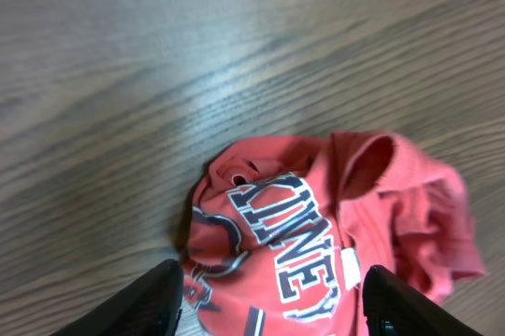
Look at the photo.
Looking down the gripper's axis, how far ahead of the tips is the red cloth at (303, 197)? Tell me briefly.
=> 0.092 metres more.
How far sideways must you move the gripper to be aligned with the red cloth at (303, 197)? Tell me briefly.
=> Estimate: 0.018 metres to the right.
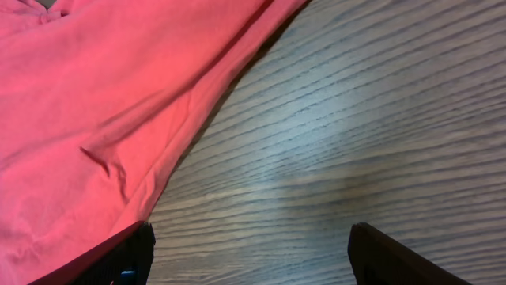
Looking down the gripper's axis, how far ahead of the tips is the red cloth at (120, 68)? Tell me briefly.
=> 0.195 metres more.
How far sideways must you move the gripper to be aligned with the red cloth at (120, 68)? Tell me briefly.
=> Estimate: 0.134 metres to the left.
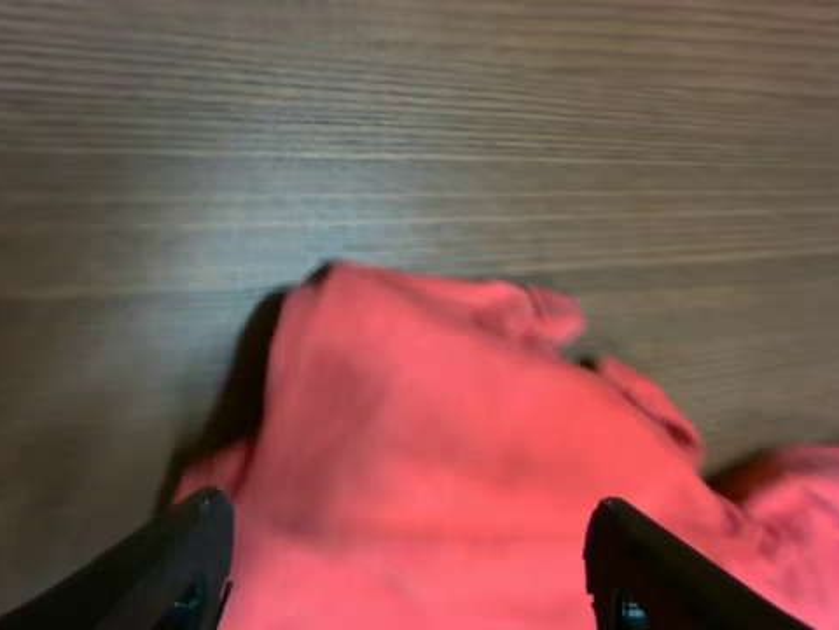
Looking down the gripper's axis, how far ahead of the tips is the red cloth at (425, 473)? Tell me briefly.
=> 0.076 metres more.
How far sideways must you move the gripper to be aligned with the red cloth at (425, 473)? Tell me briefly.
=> Estimate: 0.004 metres to the right.
